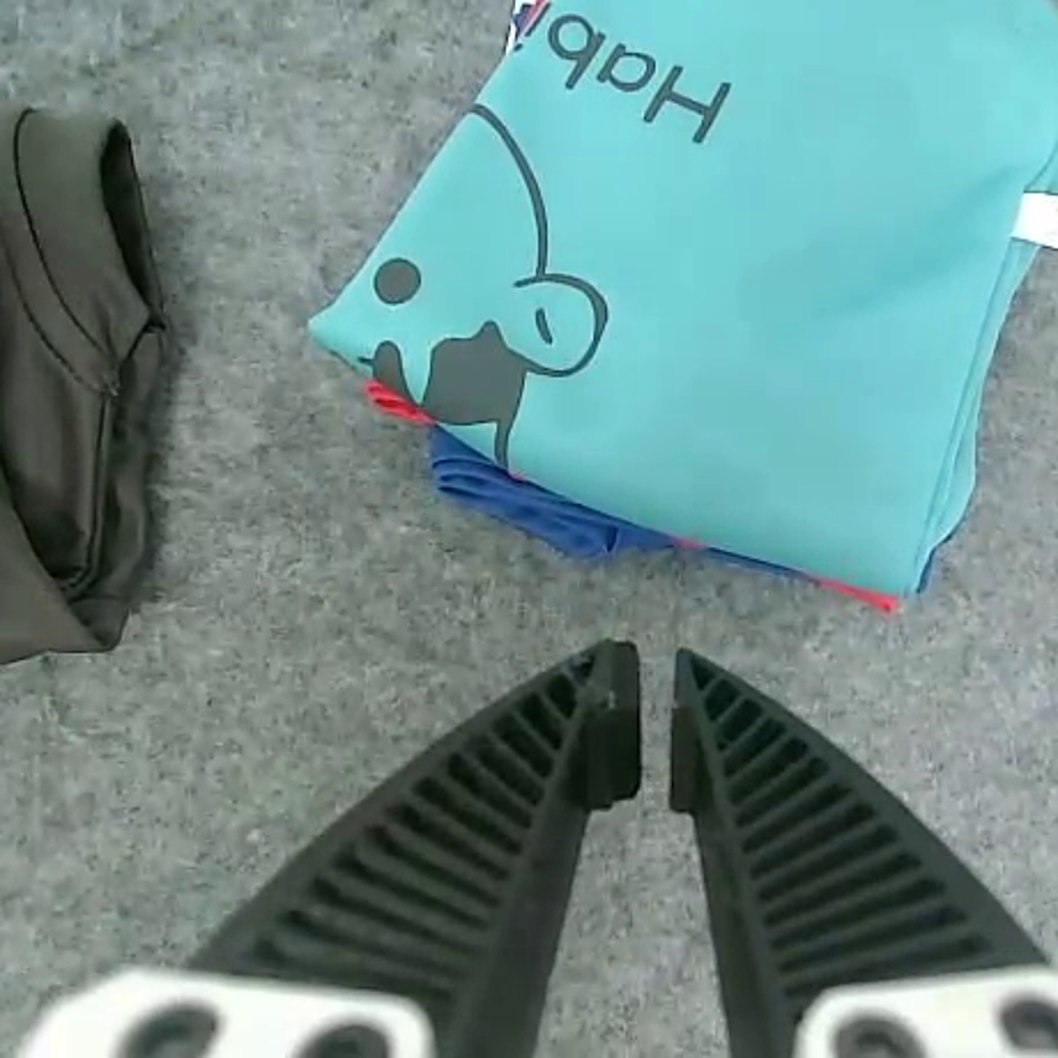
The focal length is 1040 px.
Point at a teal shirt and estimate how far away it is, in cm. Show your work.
Position in the image: (739, 256)
Endpoints: (456, 124), (996, 341)
Size in the image = sqrt((996 - 456)**2 + (341 - 124)**2) = 582 px
Actual size ~ 13.4 cm
Depth = focal length * actual size / size in the image = 1040 * 13.4 / 582 = 23.9 cm
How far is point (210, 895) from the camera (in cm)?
26.0
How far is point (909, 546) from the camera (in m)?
0.227
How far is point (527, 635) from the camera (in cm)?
28.2
